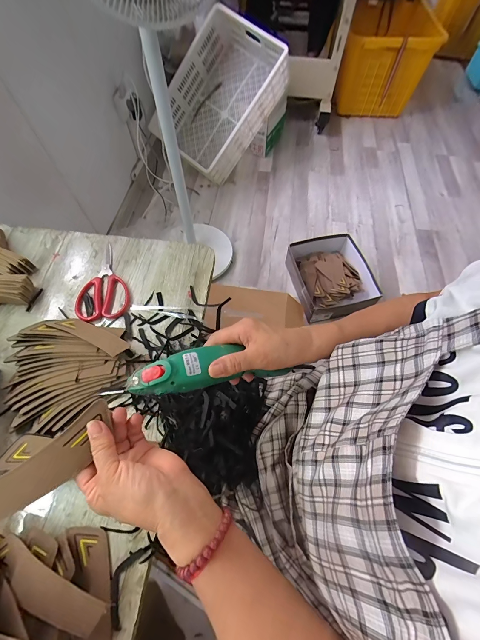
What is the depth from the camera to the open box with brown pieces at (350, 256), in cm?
113.4
